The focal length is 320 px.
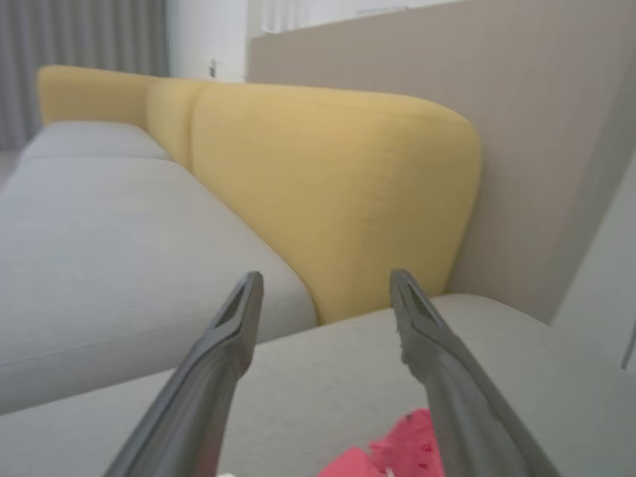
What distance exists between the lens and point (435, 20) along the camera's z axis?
73.5cm

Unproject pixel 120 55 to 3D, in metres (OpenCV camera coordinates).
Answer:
(-1.726, -1.607, 2.860)

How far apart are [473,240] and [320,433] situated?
571 mm

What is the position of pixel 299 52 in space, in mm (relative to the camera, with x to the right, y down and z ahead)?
(-70, -691, 1224)

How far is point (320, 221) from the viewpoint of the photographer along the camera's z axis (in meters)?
0.614

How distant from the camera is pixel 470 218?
27.67 inches

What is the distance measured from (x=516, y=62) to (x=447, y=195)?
287 millimetres

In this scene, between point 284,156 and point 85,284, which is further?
point 284,156

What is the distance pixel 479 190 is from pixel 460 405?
71.1 cm

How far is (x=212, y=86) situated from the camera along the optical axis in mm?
1267

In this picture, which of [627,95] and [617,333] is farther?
[617,333]

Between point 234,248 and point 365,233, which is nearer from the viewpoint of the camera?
point 365,233

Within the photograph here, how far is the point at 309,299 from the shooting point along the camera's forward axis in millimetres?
619

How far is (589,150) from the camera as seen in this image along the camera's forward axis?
0.518 metres

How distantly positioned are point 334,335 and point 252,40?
5.150 feet

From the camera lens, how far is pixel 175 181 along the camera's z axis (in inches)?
41.14

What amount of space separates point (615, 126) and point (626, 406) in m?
0.434

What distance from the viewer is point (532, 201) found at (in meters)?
0.598

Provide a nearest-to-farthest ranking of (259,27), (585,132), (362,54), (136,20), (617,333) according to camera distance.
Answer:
(585,132), (617,333), (362,54), (259,27), (136,20)

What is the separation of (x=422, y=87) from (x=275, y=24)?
3.584ft

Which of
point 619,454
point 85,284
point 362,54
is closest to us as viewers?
point 619,454

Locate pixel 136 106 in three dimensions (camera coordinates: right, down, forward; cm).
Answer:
(-125.2, -91.4, 226.5)

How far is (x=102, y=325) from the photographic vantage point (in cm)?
41.8
